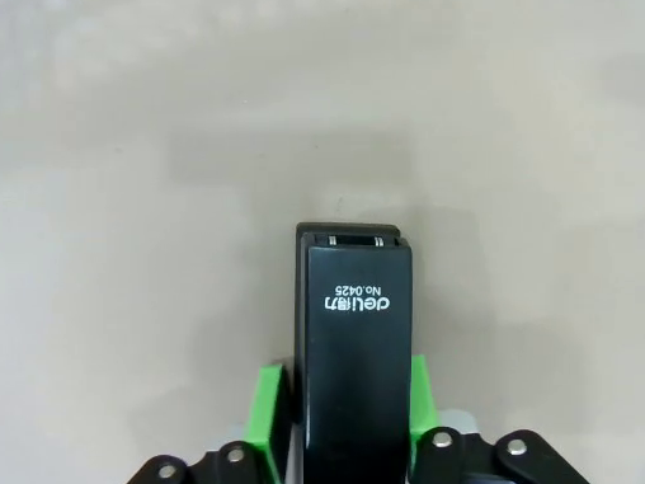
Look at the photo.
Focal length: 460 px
Of the black desk stapler located at (351, 316) and the surface at (580, 258), which one is farther from the camera?
The surface at (580, 258) is further away.
What's the depth of the surface at (370, 29) in this frame, in m?
It's roughly 0.137 meters from the lens.
In this picture, how far from the camera is the surface at (585, 370), in m?
Maybe 0.165 meters.
Give me the range from the camera to the surface at (180, 113). Report lengths in m.
Around 0.139 meters.
Could you tell me how far apart the black desk stapler located at (351, 316) and the surface at (580, 258) really are, in m?
Estimated: 0.100 meters.
Give the depth of the surface at (641, 365) relative to the camera. Report lengths in m.
0.167 meters, roughly.
From the camera's viewpoint, is the surface at (76, 450) closer in than the surface at (425, 18)? Yes or no?
No.
